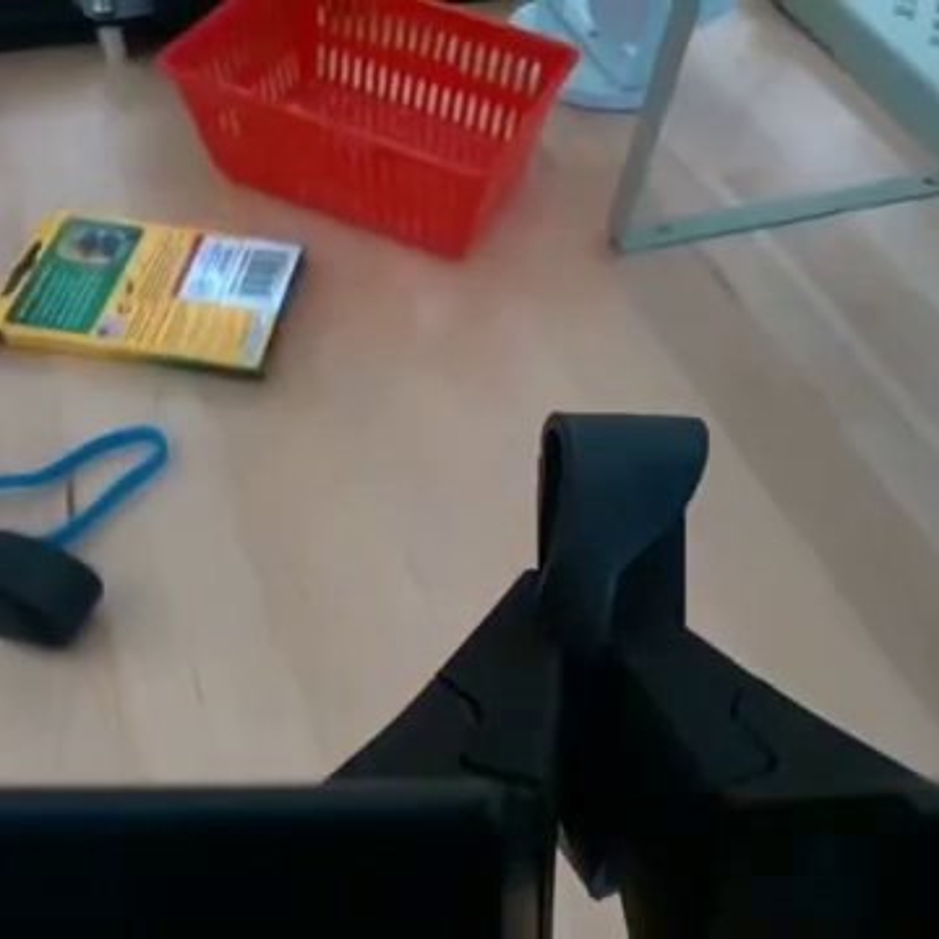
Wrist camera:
[request] Please, the length of the yellow printed packet near column 142, row 283? Give it in cm.
[reply] 10.7 cm
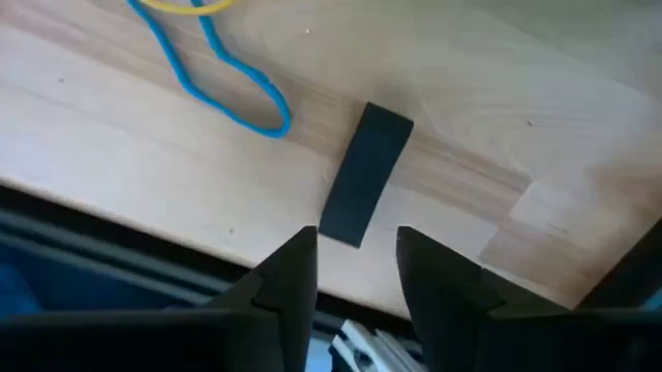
[request] Please, the length of the black strip near column 364, row 173? Give it in cm.
[reply] 5.8 cm
